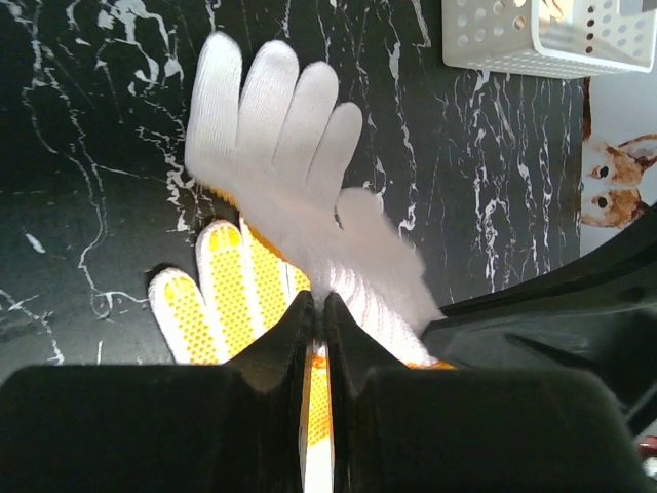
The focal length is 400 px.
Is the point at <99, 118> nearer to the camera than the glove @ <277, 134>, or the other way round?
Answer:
point at <99, 118>
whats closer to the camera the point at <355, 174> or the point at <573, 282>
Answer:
point at <573, 282>
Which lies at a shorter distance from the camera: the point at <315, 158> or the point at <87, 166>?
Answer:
point at <87, 166>
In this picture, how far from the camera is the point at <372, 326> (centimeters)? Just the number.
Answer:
16.4
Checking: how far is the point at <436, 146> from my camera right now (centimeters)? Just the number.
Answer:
35.3
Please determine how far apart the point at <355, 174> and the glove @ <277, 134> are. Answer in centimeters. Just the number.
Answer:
7.6
